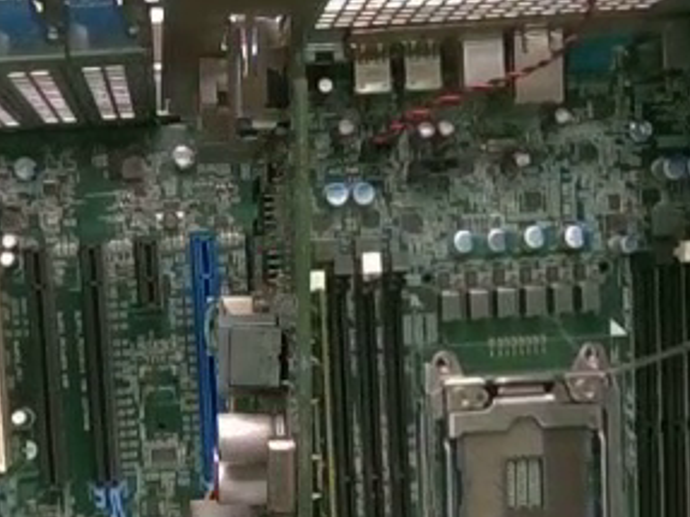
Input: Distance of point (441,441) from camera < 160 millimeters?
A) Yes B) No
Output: B)
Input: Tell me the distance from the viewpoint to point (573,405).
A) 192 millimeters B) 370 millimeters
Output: B)
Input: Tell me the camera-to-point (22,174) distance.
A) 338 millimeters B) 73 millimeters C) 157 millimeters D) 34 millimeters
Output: A)
